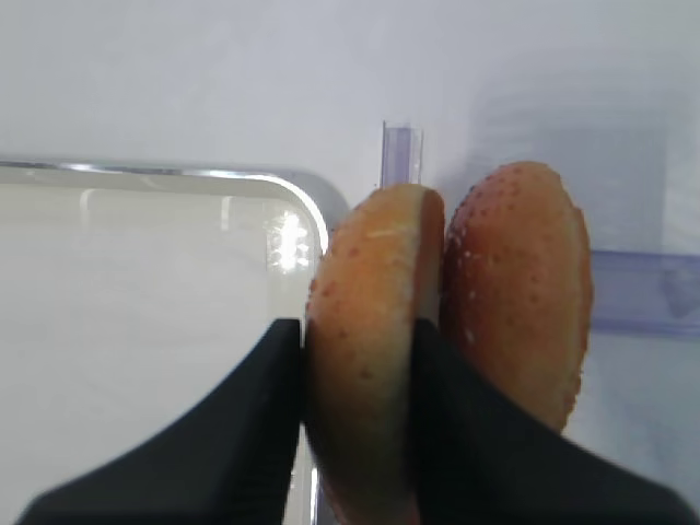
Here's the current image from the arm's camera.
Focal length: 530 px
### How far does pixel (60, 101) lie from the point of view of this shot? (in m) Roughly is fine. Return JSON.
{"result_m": 0.25}

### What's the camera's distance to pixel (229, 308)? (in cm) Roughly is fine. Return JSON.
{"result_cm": 25}

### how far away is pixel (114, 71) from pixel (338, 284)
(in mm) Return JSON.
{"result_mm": 196}

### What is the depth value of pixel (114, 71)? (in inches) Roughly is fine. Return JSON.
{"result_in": 10}

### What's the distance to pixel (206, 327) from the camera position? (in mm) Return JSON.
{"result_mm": 253}

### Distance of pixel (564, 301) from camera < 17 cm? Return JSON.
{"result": true}

